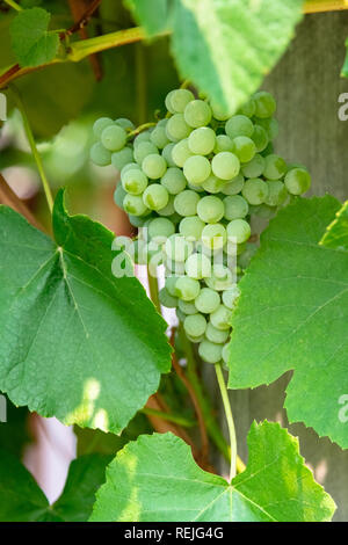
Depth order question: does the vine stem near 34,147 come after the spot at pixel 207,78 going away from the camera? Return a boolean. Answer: true
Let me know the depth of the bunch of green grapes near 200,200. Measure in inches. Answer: roughly 21.9 in
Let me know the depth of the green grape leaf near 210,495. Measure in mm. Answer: roughly 549 mm
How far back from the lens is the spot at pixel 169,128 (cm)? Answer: roughly 55.0 cm
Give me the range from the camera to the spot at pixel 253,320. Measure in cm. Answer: roughly 55.0 cm
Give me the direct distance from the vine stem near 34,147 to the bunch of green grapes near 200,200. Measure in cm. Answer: roughly 11.3 cm
